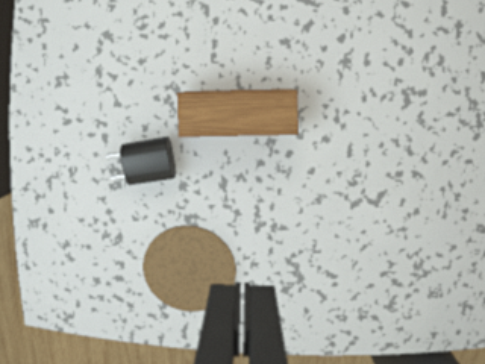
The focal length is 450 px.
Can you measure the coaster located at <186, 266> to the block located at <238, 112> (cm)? 15.6 centimeters
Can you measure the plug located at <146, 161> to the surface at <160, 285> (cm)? 12.4 centimeters
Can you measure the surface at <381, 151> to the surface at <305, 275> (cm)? 13.3 centimeters
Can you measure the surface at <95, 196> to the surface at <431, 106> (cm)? 31.2 centimeters
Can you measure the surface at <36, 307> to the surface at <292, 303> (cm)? 26.1 centimeters
